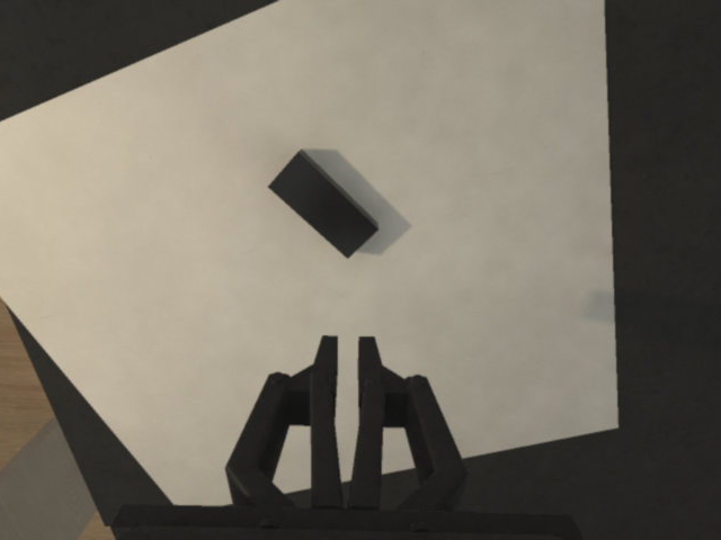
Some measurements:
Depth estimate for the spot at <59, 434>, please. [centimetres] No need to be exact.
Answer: 146cm
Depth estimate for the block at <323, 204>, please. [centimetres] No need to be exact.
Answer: 20cm
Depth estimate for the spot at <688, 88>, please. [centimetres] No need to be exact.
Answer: 20cm
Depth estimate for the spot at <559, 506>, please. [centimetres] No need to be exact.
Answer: 34cm
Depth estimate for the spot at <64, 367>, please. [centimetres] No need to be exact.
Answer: 27cm
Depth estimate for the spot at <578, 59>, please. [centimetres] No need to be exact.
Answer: 19cm
